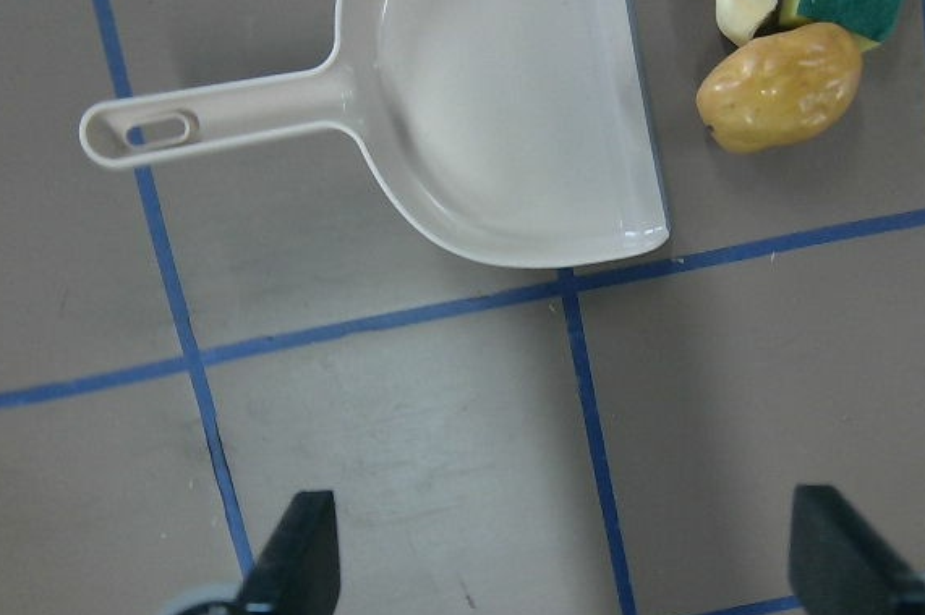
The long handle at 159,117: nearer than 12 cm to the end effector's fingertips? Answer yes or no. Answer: no
